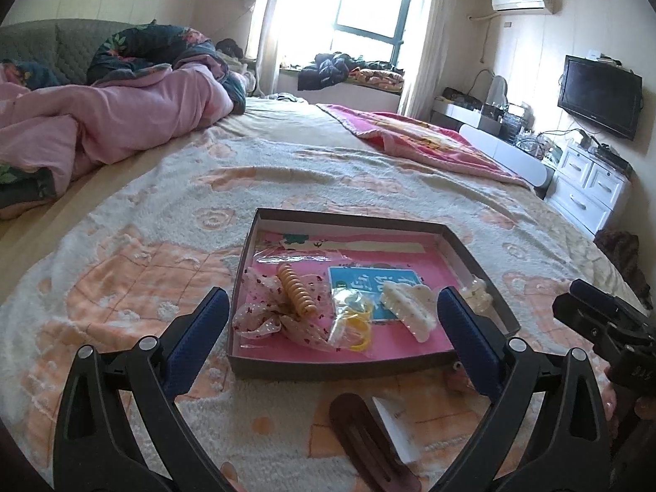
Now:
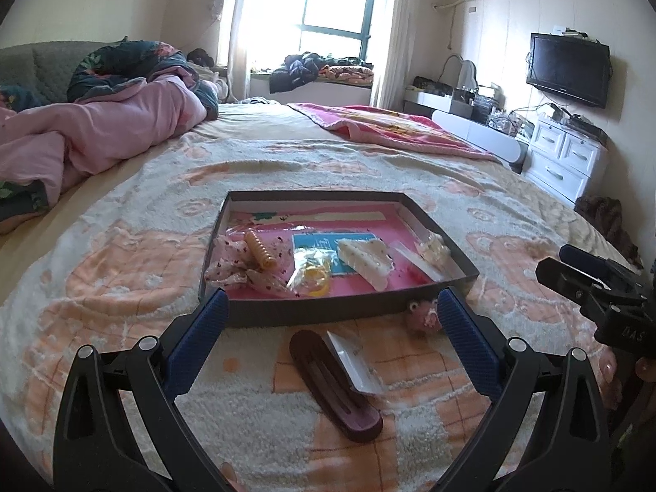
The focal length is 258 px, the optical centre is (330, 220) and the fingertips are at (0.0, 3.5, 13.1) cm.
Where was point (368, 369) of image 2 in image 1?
[410, 434]
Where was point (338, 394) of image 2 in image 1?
[378, 460]
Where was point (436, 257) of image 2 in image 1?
[479, 305]
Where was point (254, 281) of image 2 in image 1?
[289, 329]
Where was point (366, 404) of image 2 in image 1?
[408, 472]
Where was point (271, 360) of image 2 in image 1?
[307, 422]
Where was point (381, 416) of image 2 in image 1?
[420, 483]
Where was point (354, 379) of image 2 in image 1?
[397, 447]
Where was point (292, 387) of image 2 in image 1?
[329, 452]
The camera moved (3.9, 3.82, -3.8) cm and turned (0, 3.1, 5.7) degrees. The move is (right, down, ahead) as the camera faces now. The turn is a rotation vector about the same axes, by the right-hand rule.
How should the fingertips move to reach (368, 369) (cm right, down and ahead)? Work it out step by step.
Match in image 1: (410, 434)
Lens distortion: too large to triangulate
Estimated depth ~ 17.5 cm
Right of the camera ~ 2.9 cm
Down from the camera ~ 11.5 cm
From the fingertips = (right, down, depth) - fingertips = (2.9, 11.5, 17.5) - (0.0, 3.5, 13.1) = (2.9, 8.0, 4.4) cm
Is that point where the fingertips would close? no
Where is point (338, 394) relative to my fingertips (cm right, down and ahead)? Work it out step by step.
Match in image 1: (378, 460)
Lens distortion: too large to triangulate
Estimated depth ~ 16.1 cm
Right of the camera ~ 0.6 cm
Down from the camera ~ 13.0 cm
From the fingertips = (right, down, depth) - fingertips = (0.6, 13.0, 16.1) - (0.0, 3.5, 13.1) = (0.6, 9.5, 3.0) cm
Is that point where the fingertips would close? no
